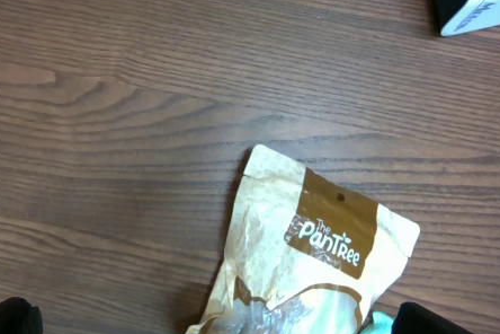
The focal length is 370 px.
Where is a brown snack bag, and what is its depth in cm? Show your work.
Location: (319, 244)
Edge pixels: (220, 270), (360, 323)
Size in the image = √((360 − 220)² + (323 − 270)²) = 150 px
True size ≈ 11.5 cm
Distance = focal length × true size / size in the image = 370 × 11.5 / 150 = 28.4 cm
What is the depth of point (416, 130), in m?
0.30
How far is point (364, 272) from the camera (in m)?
0.27
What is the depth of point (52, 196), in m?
0.30
